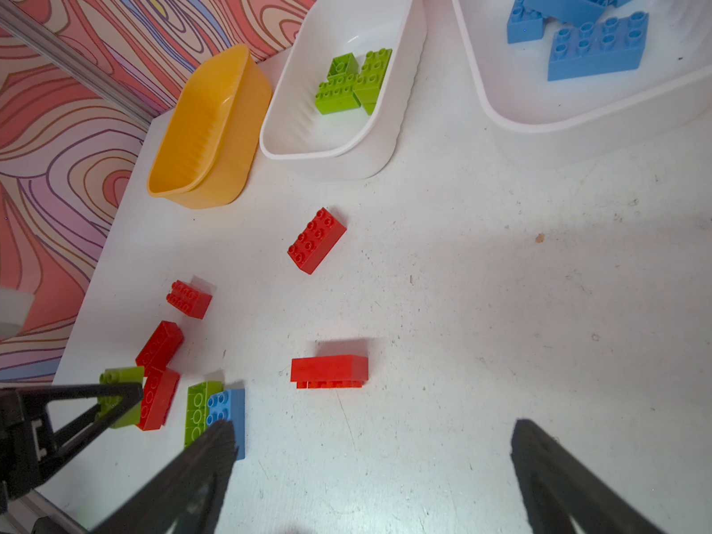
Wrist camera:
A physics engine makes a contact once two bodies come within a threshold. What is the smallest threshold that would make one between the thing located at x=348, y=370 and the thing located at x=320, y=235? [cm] 9.0 cm
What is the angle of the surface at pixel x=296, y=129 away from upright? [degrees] 9 deg
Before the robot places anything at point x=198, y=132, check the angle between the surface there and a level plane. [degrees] 82 deg
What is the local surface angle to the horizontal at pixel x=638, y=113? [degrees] 80 deg
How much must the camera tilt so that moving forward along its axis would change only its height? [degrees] 36 deg
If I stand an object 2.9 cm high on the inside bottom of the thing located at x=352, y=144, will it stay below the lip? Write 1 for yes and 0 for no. 1
